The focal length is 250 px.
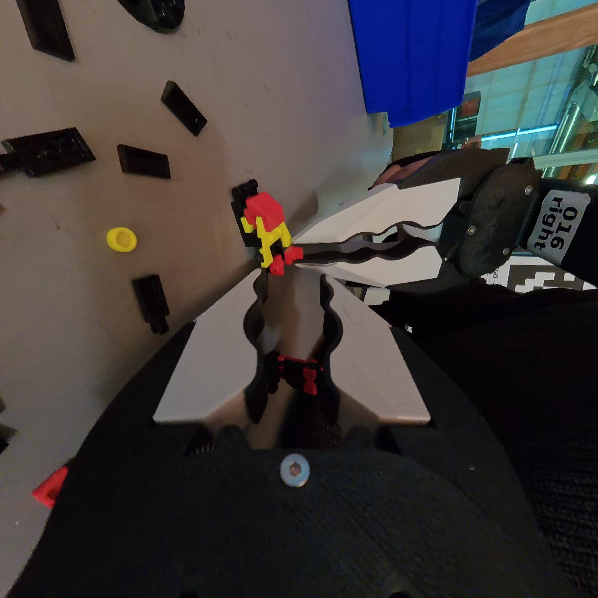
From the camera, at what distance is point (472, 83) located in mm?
4331

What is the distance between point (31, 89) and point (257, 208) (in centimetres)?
7.4

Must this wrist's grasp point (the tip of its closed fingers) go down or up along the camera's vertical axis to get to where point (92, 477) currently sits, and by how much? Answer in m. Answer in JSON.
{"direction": "down", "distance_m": 0.052}

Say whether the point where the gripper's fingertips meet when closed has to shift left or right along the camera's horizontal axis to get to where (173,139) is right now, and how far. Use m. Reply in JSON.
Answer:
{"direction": "left", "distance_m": 0.048}

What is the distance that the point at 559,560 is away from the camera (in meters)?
0.136

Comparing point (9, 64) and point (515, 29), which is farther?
point (515, 29)

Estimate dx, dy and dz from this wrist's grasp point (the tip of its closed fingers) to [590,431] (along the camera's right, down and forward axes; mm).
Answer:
(191, 101, 12)

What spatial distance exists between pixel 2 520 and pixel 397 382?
11.1cm

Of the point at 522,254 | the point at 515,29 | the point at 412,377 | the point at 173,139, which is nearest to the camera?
the point at 412,377

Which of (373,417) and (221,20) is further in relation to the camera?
(221,20)

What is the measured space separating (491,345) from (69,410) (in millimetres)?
315

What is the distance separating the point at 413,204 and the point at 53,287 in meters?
0.161

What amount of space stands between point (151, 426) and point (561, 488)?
9.10 inches

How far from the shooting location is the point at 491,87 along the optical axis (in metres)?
4.258

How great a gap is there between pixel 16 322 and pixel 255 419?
6.8cm

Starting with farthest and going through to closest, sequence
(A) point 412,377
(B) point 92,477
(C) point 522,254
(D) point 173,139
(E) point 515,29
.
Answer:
(E) point 515,29
(C) point 522,254
(D) point 173,139
(A) point 412,377
(B) point 92,477

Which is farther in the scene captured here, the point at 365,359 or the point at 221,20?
the point at 221,20

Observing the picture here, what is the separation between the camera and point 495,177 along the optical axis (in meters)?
0.147

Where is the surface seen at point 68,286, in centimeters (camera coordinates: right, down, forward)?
(-6.6, -0.4, 7.2)

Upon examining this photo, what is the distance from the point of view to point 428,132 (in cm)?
395.0

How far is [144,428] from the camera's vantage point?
0.061 meters

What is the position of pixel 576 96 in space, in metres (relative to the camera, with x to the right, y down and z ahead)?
(4.298, -3.138, 3.892)

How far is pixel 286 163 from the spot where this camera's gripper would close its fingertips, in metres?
0.077

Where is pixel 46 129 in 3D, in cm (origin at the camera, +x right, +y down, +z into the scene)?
(-6.6, -4.4, 6.5)

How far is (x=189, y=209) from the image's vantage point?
0.344 feet

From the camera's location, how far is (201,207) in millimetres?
110

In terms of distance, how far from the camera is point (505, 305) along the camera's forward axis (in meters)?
0.318
